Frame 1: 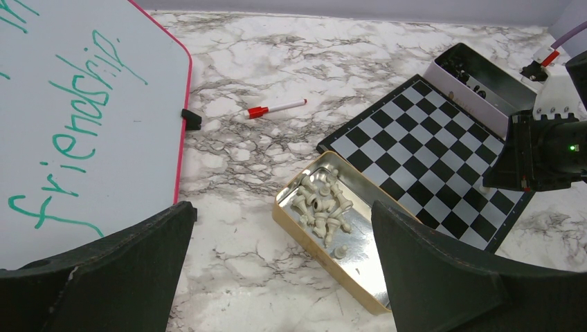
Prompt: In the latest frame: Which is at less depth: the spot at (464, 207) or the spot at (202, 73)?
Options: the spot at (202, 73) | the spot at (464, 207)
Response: the spot at (464, 207)

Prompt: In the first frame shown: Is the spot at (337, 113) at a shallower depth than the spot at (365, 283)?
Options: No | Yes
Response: No

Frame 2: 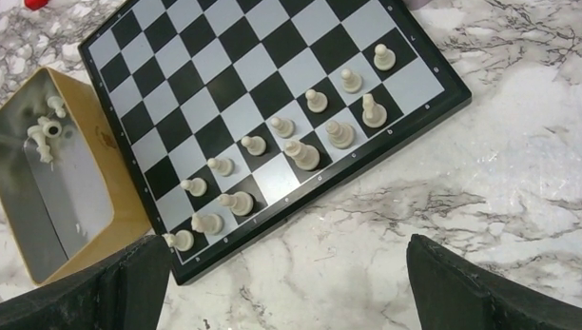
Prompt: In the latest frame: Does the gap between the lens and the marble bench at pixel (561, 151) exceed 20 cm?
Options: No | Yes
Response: Yes

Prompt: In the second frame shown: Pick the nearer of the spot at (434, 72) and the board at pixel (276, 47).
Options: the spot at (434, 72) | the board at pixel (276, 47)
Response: the spot at (434, 72)

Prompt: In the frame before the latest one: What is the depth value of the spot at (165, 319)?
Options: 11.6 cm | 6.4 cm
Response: 11.6 cm

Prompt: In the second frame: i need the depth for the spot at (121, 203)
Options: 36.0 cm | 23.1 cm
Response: 36.0 cm

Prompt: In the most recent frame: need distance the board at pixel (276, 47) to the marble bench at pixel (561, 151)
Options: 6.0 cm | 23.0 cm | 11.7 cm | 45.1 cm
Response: 23.0 cm

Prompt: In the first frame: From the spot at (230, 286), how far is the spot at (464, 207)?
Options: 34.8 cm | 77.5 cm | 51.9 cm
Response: 34.8 cm

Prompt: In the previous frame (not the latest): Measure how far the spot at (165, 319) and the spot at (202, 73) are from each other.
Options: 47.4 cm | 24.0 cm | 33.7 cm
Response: 47.4 cm

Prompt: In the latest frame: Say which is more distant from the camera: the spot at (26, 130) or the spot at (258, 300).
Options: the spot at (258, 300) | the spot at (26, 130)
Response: the spot at (26, 130)

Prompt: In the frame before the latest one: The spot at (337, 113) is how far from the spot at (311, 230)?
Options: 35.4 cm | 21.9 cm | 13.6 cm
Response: 21.9 cm

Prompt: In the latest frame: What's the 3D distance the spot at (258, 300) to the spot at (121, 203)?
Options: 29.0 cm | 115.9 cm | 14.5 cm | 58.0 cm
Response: 14.5 cm

